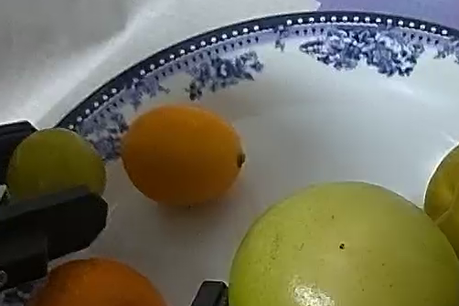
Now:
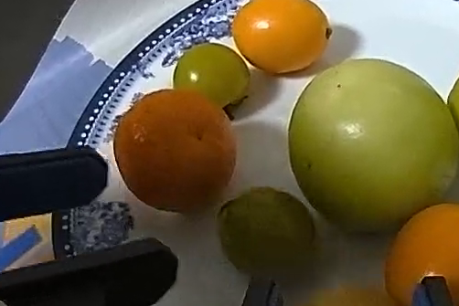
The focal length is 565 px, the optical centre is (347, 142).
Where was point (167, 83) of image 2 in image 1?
hidden
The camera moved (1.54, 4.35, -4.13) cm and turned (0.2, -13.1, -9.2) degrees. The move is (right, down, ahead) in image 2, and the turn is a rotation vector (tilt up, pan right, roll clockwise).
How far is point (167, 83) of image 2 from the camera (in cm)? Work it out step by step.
Same point in image 1: hidden, so can't triangulate
Depth ≈ 22.6 cm
